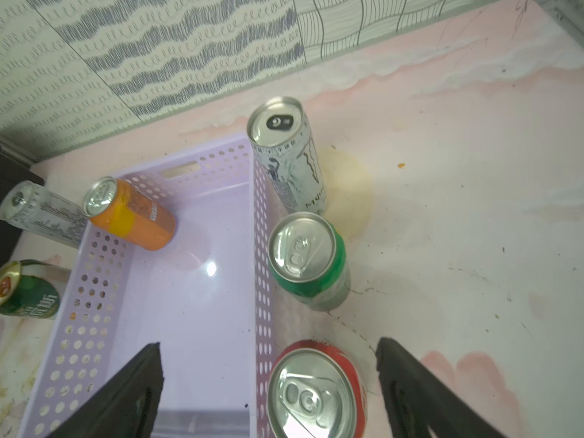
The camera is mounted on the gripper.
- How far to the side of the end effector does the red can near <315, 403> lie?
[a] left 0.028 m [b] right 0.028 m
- b
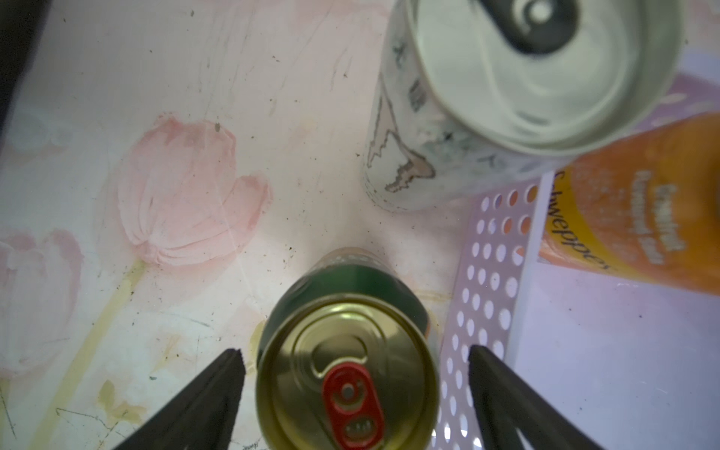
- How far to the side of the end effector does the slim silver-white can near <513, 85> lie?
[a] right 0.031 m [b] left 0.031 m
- a
